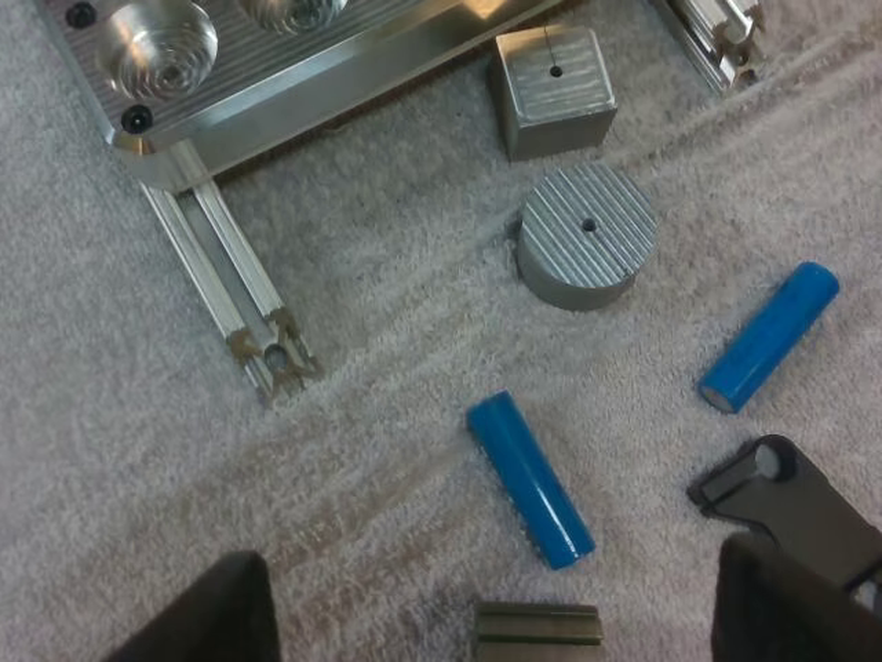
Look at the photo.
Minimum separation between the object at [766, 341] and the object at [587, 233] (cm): 4 centimeters
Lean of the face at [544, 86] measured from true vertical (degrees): 89°
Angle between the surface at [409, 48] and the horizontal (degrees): 87°
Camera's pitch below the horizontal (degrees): 75°
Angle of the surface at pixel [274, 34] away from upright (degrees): 83°
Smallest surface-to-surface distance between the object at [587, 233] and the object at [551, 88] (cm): 2 centimeters
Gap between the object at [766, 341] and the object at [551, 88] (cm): 9 centimeters
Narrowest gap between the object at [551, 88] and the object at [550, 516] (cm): 10 centimeters
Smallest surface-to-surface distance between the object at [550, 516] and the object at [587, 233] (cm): 4 centimeters
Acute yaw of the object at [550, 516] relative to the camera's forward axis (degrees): 30°
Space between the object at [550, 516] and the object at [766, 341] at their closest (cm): 6 centimeters
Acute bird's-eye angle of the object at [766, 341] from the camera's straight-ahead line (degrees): 41°
